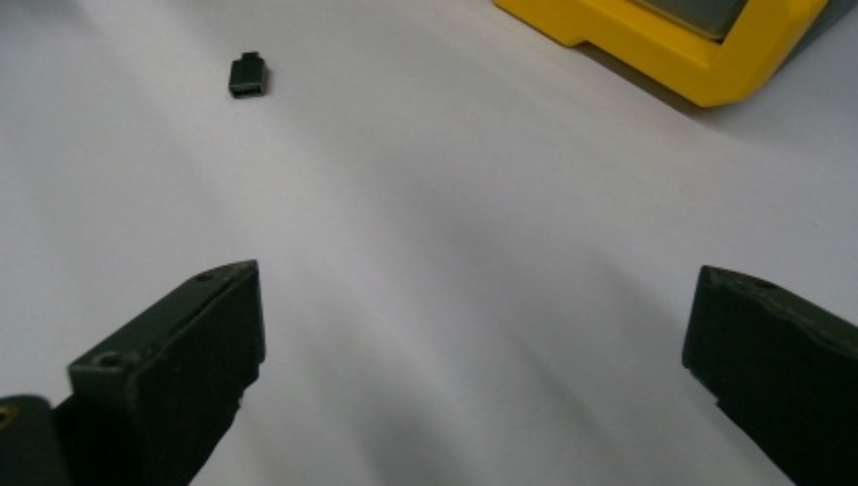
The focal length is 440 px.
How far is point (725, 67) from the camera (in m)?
0.16
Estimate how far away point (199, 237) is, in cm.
15.5
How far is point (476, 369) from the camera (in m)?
0.13
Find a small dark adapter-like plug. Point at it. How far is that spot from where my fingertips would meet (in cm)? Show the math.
Where the fingertips would meet: at (463, 268), depth ≈ 11.2 cm
Small dark adapter-like plug: at (247, 75), depth ≈ 19.1 cm
Ahead = object depth - fingertip depth = 19.1 - 11.2 = 7.9 cm
Right of the fingertips ≈ -8.7 cm
Down from the fingertips ≈ -7.9 cm
Distance = √(ahead² + right² + down²) = √(7.9² + (-8.7)² + (-7.9)²) = 14.2 cm
